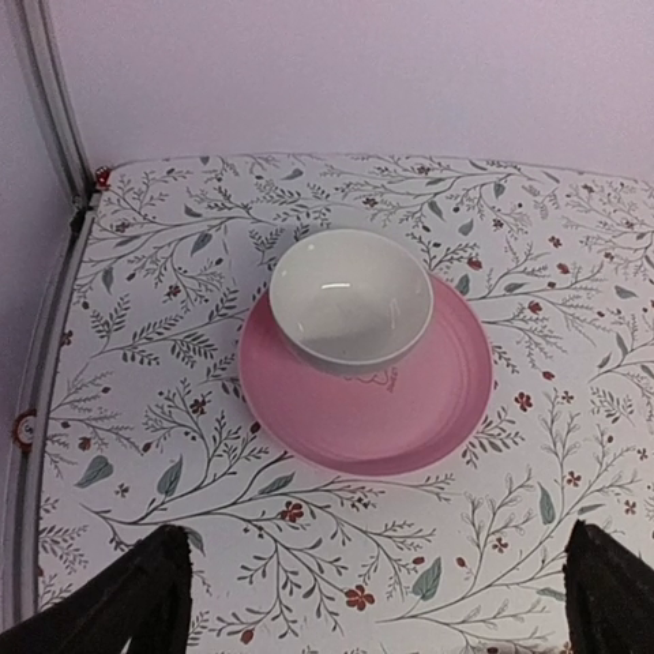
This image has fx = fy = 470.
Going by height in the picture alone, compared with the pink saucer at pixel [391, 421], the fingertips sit lower.
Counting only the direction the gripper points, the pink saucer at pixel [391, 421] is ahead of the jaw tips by 21.8 centimeters.
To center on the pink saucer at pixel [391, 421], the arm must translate right.
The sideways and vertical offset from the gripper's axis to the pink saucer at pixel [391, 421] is 1.0 centimeters right and 13.0 centimeters down.
